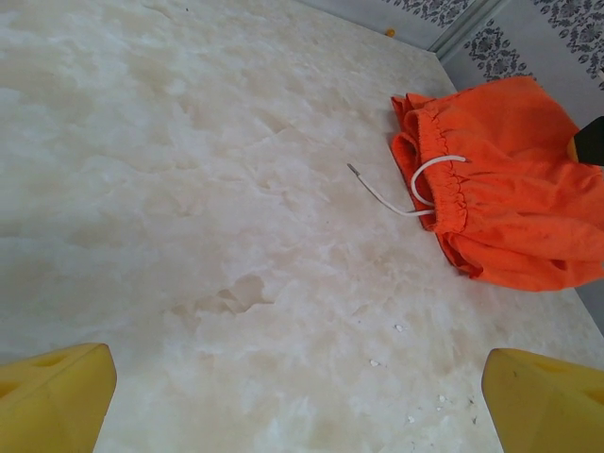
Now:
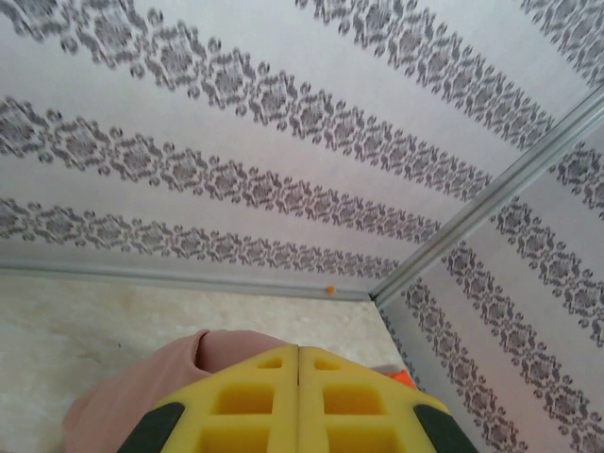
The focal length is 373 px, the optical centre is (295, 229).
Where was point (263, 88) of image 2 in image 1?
out of view
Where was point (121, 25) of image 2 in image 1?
out of view
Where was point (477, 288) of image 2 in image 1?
[568, 11]
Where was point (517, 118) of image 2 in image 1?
out of view
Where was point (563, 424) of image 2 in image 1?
out of view
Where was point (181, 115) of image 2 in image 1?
out of view
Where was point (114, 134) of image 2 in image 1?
out of view
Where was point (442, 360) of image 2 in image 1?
hidden
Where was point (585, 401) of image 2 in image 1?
out of view
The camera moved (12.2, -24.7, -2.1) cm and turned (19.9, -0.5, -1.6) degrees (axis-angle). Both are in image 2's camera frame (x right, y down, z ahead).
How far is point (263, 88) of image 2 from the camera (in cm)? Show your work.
Match in image 1: out of view, so can't triangulate
Depth by eye ~ 42.9 cm
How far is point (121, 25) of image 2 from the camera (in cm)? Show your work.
Match in image 1: out of view, so can't triangulate
Depth by eye ~ 33.6 cm
